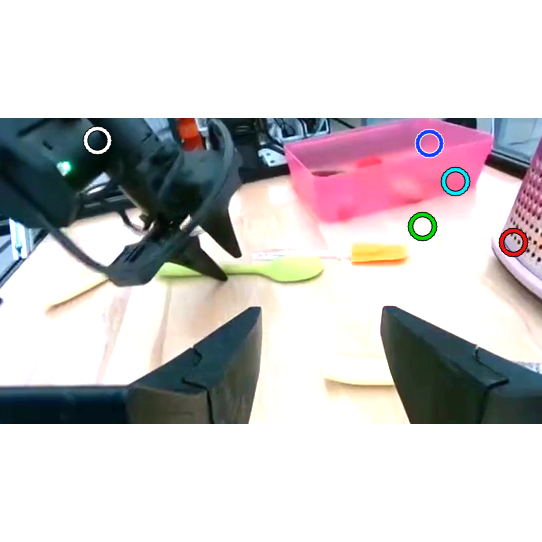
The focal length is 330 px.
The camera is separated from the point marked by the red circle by 28 cm.
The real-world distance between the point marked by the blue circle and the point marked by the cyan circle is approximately 15 cm.
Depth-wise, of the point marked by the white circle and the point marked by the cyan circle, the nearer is the point marked by the white circle.
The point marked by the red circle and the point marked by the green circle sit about 11 cm from each other.
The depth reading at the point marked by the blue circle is 54 cm.
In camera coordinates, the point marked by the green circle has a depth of 38 cm.
